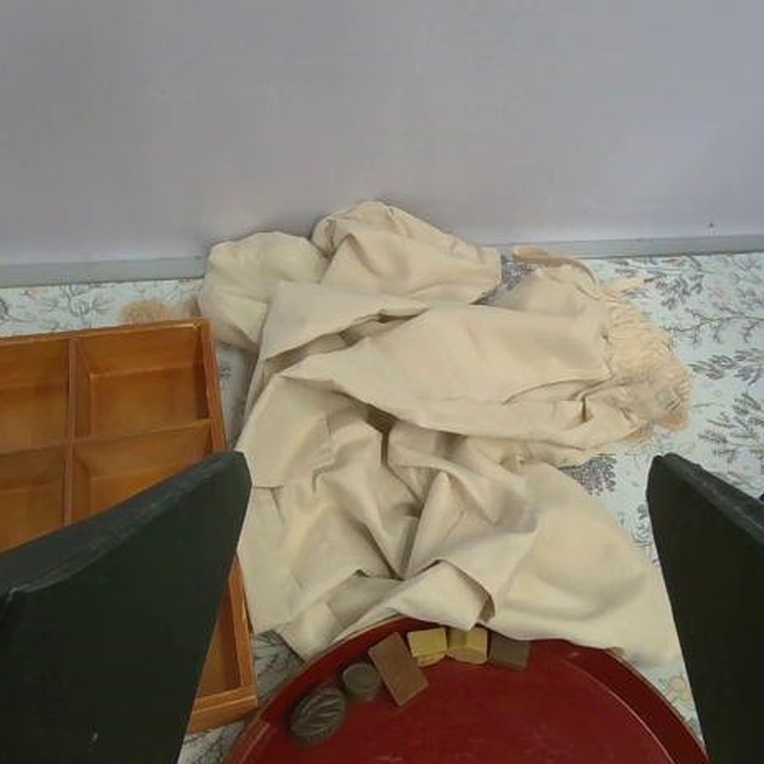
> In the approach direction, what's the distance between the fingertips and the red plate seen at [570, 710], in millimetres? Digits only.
37
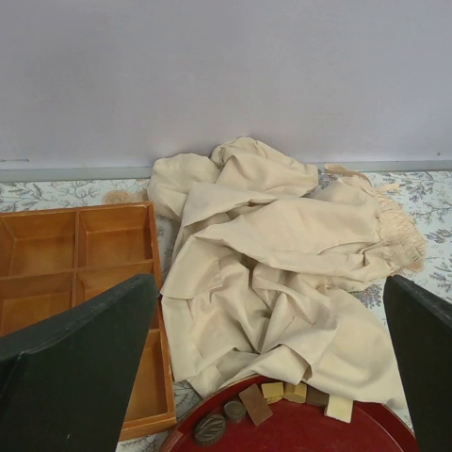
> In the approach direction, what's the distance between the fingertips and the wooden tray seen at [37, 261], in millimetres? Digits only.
198
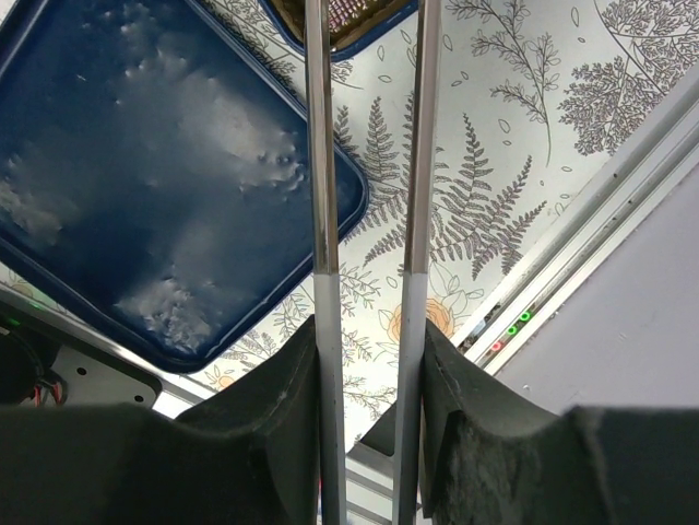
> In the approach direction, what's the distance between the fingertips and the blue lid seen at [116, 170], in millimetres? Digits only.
124
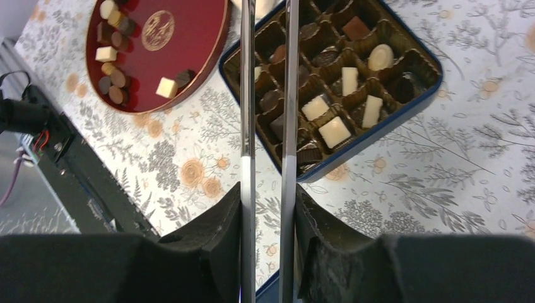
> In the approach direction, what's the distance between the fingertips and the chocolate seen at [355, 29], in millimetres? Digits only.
228
